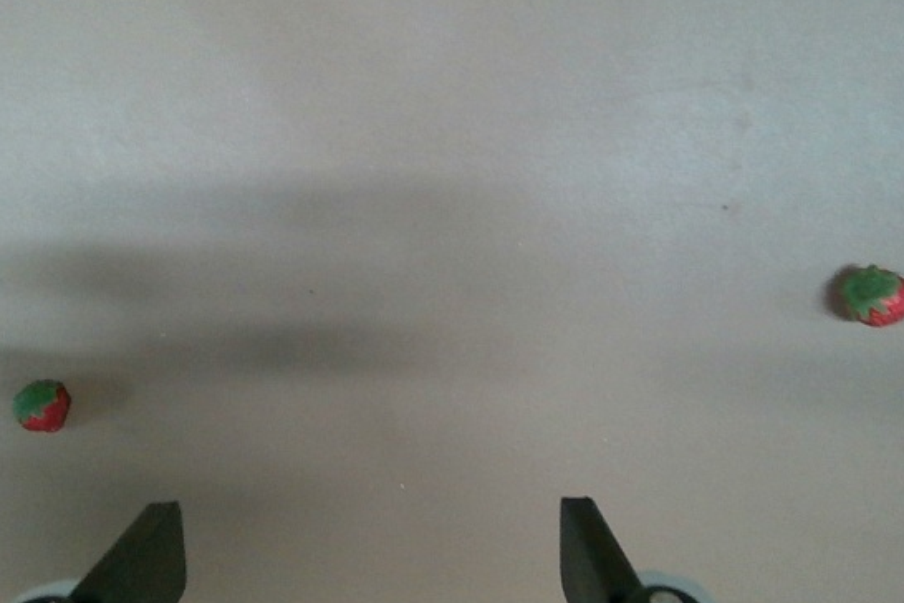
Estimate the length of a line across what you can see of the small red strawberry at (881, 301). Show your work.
Physical size ≈ 3.0 cm
Opposite edges: (865, 269), (892, 322)
Size in the image = √((892 − 865)² + (322 − 269)²) = 59 px
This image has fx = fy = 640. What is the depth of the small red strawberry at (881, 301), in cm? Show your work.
Distance from the camera = focal length × physical size / size in the image = 640 × 3.0 / 59 = 32.5 cm
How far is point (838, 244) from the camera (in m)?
0.354
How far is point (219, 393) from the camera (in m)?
0.422
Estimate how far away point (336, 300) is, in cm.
40.0
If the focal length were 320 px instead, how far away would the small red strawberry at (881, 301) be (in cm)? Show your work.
Distance from the camera = focal length × physical size / size in the image = 320 × 3.0 / 59 = 16.3 cm
